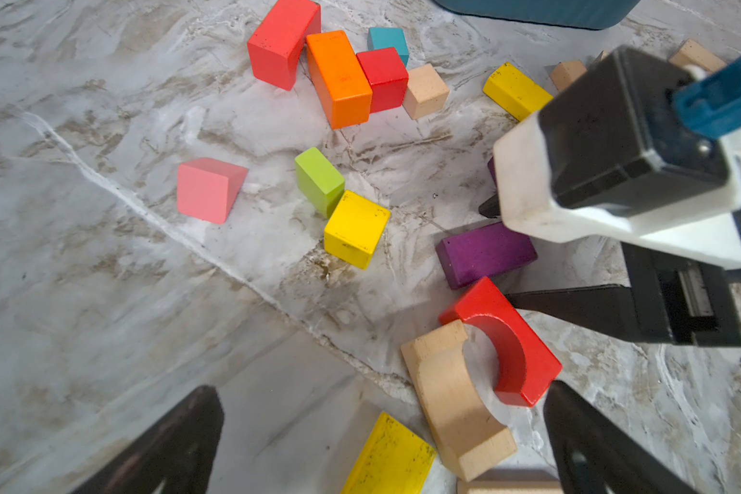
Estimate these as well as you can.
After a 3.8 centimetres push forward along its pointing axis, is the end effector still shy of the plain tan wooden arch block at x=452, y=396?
Yes.
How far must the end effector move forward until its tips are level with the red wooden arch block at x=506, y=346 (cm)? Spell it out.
Seven centimetres.
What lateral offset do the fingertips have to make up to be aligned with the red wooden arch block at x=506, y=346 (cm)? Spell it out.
Right: seven centimetres.
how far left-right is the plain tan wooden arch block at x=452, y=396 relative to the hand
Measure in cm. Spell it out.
Right: four centimetres.
